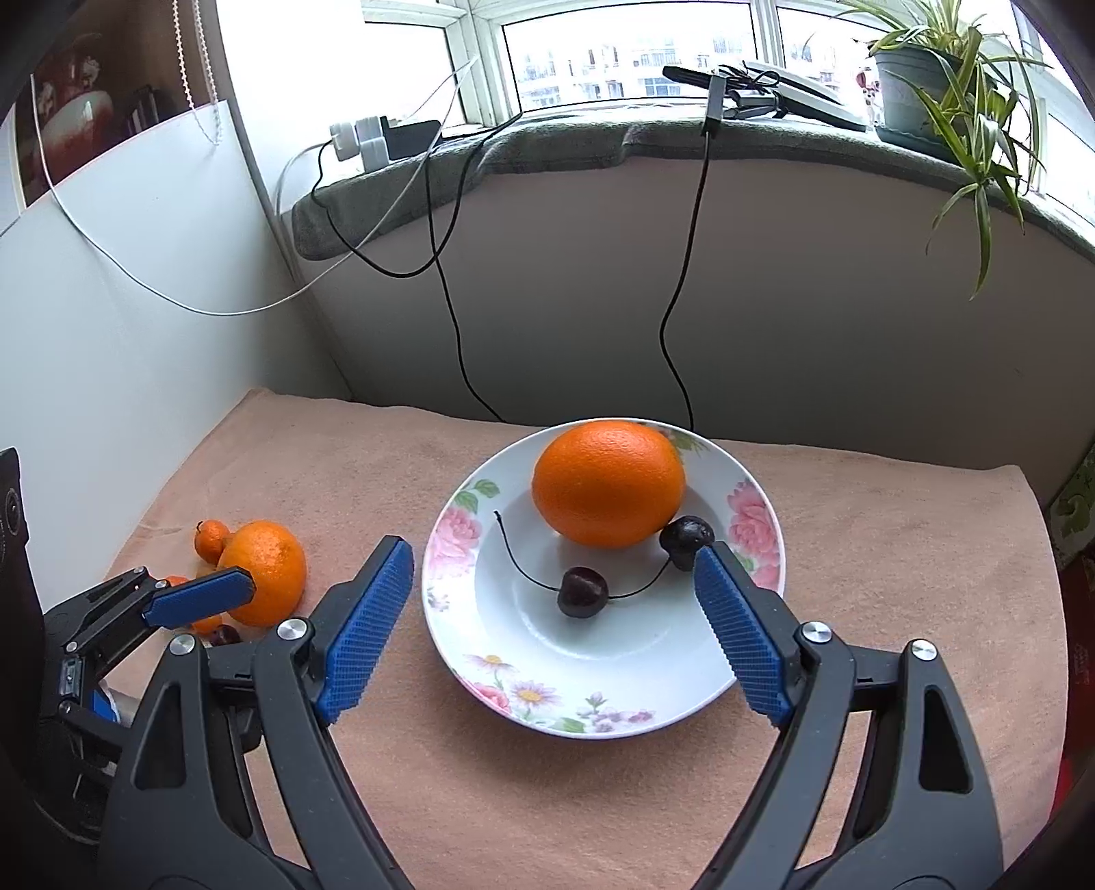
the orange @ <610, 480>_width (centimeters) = 7.4
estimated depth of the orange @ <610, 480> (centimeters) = 18.6
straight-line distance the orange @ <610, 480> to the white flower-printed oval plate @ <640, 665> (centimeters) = 8.7
